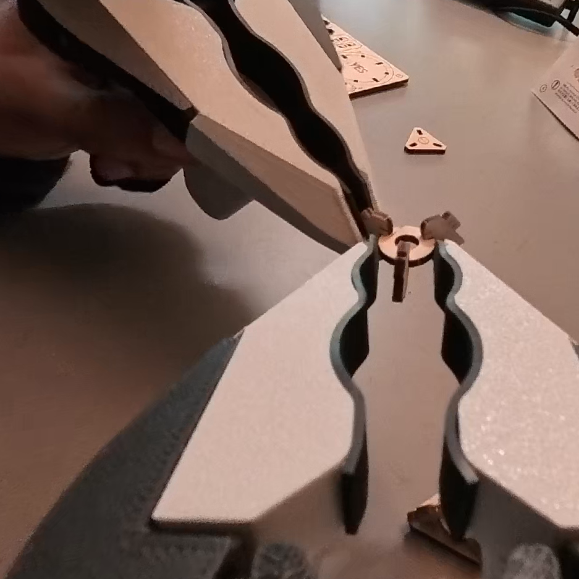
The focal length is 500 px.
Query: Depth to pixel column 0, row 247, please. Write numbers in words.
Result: ten inches
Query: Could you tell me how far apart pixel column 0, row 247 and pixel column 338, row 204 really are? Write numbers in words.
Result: seven inches
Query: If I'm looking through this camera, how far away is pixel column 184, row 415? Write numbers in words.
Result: three inches
